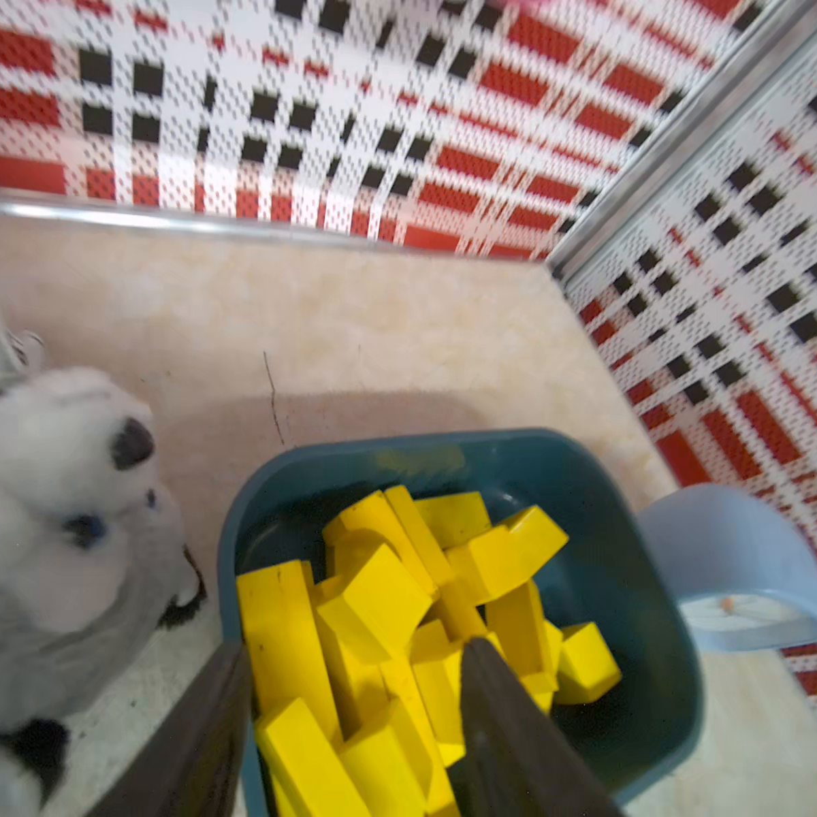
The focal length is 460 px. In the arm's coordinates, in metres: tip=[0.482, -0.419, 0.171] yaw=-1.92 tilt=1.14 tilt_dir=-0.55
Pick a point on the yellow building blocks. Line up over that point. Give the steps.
Yellow building blocks: at (370, 601)
Spot straight below the gripper: (222, 716)
Offset right in the picture ≈ 0.039 m
Offset up in the picture ≈ 0.032 m
Picture right, in the arm's axes = (cos(yaw), sin(yaw)) = (cos(-1.92), sin(-1.92)) = (-0.342, -0.940)
Picture up, in the arm's axes = (-sin(yaw), cos(yaw)) = (0.940, -0.342)
Move = offset right × picture right + offset up × picture up = 0.039 × (-0.342, -0.940) + 0.032 × (0.940, -0.342) = (0.017, -0.048) m
Goal = tip + move = (0.482, -0.419) + (0.017, -0.048) = (0.499, -0.467) m
Distance to move = √(0.017² + (-0.048)²) = 0.051 m
Lined up before moving (within 0.02 m)? 0.051 ≥ 0.02, so no
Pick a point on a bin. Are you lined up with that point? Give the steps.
Bin: at (611, 538)
Spot straight below the gripper: (222, 716)
Offset right in the picture ≈ 0.213 m
Offset up in the picture ≈ 0.087 m
Picture right, in the arm's axes = (cos(yaw), sin(yaw)) = (cos(-1.92), sin(-1.92)) = (-0.342, -0.940)
Picture up, in the arm's axes = (-sin(yaw), cos(yaw)) = (0.940, -0.342)
Move = offset right × picture right + offset up × picture up = 0.213 × (-0.342, -0.940) + 0.087 × (0.940, -0.342) = (0.009, -0.230) m
Goal = tip + move = (0.482, -0.419) + (0.009, -0.230) = (0.491, -0.649) m
Distance to move = √(0.009² + (-0.230)²) = 0.230 m
Lined up (within 0.02 m)? 0.230 ≥ 0.02, so no
